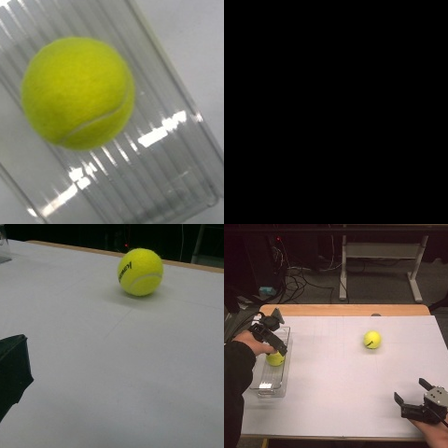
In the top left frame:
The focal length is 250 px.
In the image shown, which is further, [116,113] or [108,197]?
[108,197]

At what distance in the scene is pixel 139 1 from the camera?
18.0 cm

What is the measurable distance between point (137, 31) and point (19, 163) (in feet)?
0.45

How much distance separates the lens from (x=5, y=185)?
0.659ft

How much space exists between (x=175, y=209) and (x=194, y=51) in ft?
0.42

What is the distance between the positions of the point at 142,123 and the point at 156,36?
6.5 cm

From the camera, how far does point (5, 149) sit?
7.67 inches

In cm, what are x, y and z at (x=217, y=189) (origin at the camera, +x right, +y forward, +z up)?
(8.6, 21.5, -6.4)

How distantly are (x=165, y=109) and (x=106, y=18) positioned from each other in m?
0.08

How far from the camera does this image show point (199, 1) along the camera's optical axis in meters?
0.18

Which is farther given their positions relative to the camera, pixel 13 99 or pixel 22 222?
pixel 22 222

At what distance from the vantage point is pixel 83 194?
0.679 feet

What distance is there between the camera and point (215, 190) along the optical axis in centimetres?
21.5

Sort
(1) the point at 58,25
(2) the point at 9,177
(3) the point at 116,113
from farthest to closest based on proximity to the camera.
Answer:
(2) the point at 9,177, (1) the point at 58,25, (3) the point at 116,113

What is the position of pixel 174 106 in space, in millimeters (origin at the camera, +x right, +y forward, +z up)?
(47, 198, 4)

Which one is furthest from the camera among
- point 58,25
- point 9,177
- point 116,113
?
point 9,177

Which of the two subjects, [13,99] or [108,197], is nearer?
[13,99]

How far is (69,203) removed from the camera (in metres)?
0.21

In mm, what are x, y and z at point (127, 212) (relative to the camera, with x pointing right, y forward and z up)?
(12, 213, -84)

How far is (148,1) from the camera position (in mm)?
181

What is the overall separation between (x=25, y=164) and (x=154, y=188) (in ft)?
0.35

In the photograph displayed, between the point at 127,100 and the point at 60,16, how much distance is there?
0.253ft

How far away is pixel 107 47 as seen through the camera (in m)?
0.17
